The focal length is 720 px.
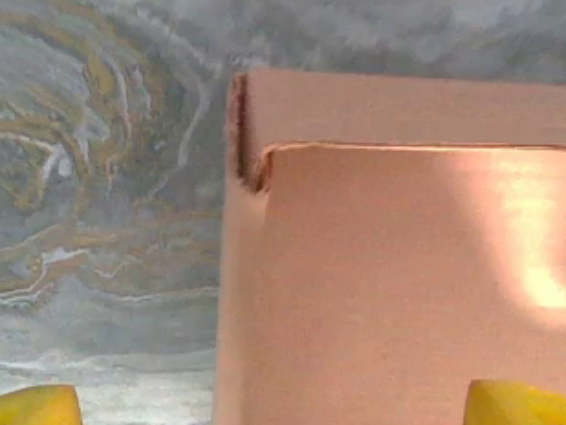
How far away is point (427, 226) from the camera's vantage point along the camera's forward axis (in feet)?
0.526

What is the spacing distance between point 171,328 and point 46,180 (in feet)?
0.155

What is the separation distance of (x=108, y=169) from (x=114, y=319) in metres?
0.038

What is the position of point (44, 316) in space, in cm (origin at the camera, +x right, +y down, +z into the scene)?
(-5.9, 2.5, 17.7)

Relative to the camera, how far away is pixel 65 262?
0.174 meters

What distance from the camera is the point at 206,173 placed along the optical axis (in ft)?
0.553

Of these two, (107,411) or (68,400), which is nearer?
(68,400)

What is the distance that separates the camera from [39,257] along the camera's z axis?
17.3 cm

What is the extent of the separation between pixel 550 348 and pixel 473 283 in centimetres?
2.7

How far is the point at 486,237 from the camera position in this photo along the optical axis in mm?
162

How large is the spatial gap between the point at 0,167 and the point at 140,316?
0.049 metres

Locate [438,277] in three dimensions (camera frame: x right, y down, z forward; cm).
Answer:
(3.5, 1.4, 16.5)

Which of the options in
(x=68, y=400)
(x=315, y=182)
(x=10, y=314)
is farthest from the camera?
(x=10, y=314)

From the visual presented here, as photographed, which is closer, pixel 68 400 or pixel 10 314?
pixel 68 400

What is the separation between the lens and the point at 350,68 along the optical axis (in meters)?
0.163

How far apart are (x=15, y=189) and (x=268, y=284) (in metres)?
0.064

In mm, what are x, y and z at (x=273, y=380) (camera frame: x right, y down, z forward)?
(-2, 39, 174)

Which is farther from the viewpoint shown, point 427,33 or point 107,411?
point 107,411

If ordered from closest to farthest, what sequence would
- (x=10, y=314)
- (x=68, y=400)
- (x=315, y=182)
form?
1. (x=68, y=400)
2. (x=315, y=182)
3. (x=10, y=314)

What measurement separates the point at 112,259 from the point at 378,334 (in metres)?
0.065

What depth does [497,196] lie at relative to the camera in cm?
15.9

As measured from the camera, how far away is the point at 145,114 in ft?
0.539

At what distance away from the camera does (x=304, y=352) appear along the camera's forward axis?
6.74 inches
